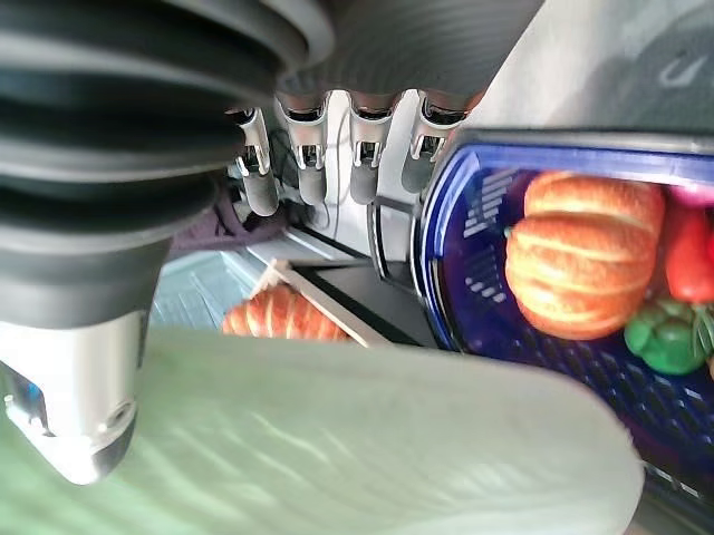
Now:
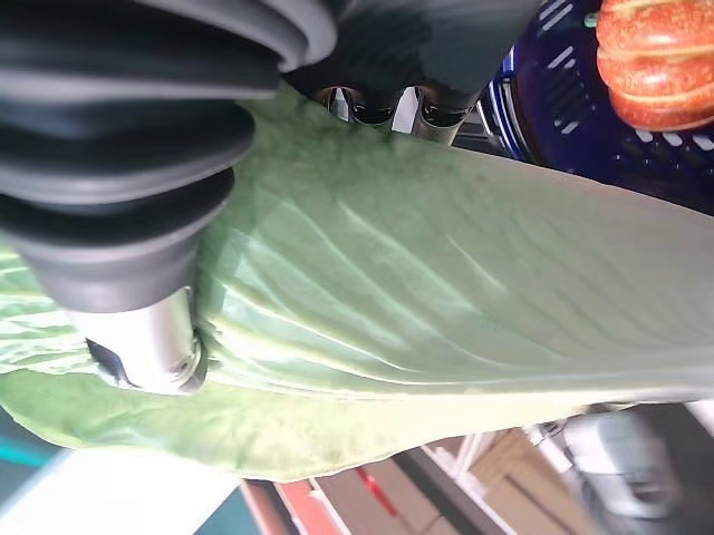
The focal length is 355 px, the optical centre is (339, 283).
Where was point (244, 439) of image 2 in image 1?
out of view
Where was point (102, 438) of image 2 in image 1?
out of view
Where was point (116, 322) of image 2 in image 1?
on the gripper
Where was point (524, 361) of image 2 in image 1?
out of view
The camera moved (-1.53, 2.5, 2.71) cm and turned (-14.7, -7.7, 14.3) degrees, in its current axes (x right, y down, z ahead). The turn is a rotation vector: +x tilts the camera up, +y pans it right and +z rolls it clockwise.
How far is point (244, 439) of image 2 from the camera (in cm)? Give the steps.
Match in image 1: out of view, so can't triangulate
Estimated depth ~ 11.4 cm
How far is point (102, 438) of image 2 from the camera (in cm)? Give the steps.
Match in image 1: out of view, so can't triangulate
Estimated depth ~ 10.9 cm
